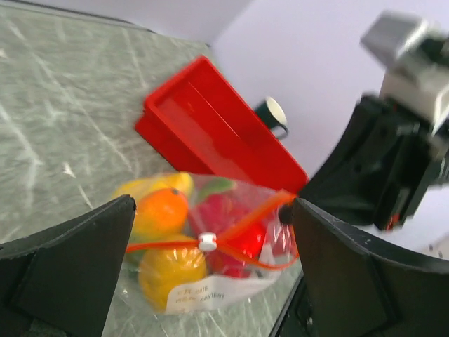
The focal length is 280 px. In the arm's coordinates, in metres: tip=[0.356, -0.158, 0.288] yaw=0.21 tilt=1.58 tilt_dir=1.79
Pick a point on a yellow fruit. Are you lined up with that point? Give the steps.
Yellow fruit: pixel (173, 263)
Where the gripper would land if it went straight down: (56, 300)
Gap right in the picture ≈ 0.051 m
Gap up in the picture ≈ 0.013 m
Picture right, in the arm's axes = (cos(yaw), sin(yaw)) = (cos(0.21), sin(0.21)) = (0.978, 0.208)
Picture up, in the arm's axes = (-sin(yaw), cos(yaw)) = (-0.208, 0.978)
Move = gap right × picture right + gap up × picture up = 0.051 × (0.978, 0.208) + 0.013 × (-0.208, 0.978) = (0.047, 0.023) m
New position = tip + move = (0.356, -0.158) + (0.047, 0.023) = (0.403, -0.135) m
Length of the move = √(0.047² + 0.023²) = 0.052 m
Lined up (within 0.02 m)? 0.052 ≥ 0.02, so no
